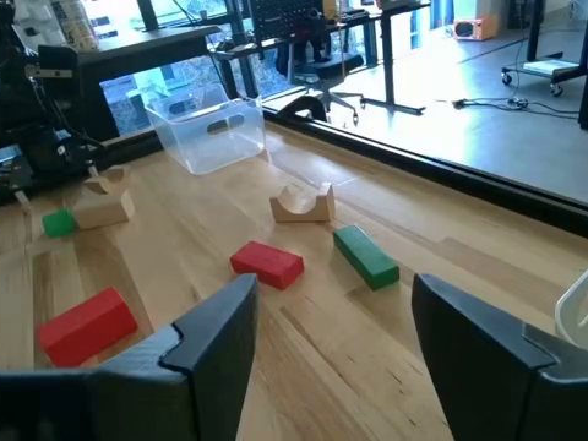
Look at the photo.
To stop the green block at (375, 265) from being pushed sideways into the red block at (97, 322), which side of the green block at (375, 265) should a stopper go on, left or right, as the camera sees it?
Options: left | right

left

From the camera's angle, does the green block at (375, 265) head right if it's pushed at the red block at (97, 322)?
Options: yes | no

no

